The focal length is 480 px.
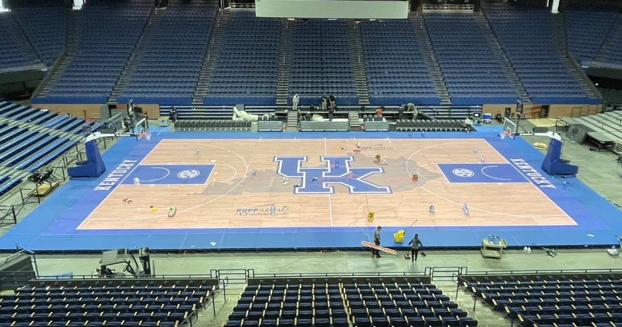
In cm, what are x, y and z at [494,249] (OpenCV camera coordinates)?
(760, 355, 1970)

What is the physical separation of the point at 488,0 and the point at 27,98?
46.6 meters

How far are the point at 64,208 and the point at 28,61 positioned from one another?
84.2 feet

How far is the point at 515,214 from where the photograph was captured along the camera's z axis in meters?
23.3

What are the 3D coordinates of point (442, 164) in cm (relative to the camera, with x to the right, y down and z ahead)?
(829, 4, 3028)

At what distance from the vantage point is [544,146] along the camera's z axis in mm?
33683

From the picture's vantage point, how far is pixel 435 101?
42028mm

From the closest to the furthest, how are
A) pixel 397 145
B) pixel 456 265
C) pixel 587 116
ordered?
pixel 456 265 < pixel 397 145 < pixel 587 116

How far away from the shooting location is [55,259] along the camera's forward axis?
19.9m

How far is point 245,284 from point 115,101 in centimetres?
2948

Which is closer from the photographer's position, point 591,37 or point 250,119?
point 250,119

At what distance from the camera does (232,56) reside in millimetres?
46726

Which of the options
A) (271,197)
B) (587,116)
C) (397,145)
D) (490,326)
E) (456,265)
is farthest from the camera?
(587,116)

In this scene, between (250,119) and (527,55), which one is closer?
(250,119)

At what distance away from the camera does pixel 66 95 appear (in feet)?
135

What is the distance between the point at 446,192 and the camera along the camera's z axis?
25905mm

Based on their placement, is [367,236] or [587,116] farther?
[587,116]

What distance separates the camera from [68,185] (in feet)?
89.1

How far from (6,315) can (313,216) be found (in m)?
13.3

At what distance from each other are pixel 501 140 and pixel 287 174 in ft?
56.3

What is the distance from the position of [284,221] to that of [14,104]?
27.0 meters

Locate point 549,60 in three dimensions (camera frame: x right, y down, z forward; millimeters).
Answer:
(22893, -9902, 45880)

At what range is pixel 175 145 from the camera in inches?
1349
